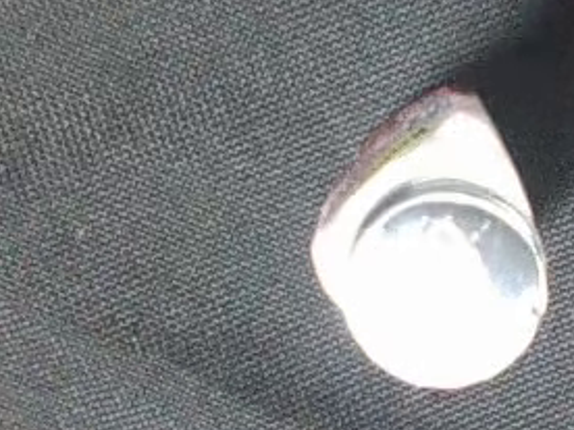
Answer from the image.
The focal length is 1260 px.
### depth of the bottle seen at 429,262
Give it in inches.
7.5

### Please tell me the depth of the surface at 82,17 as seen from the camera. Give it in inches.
10.4

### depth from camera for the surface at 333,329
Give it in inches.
11.0

